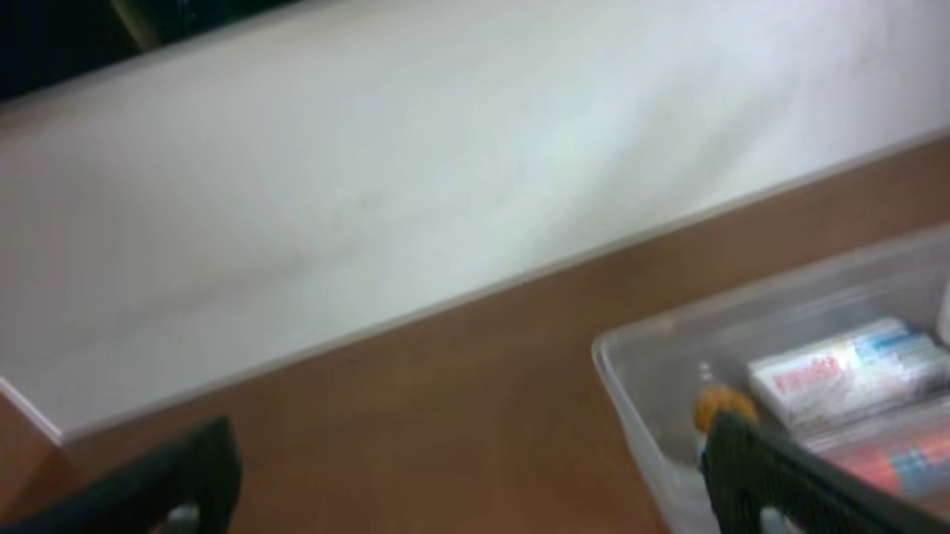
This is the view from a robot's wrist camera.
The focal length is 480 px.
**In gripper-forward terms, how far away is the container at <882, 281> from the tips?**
259 millimeters.

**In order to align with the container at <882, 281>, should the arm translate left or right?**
Right.

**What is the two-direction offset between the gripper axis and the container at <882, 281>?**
Right: 316 millimeters / down: 100 millimeters.

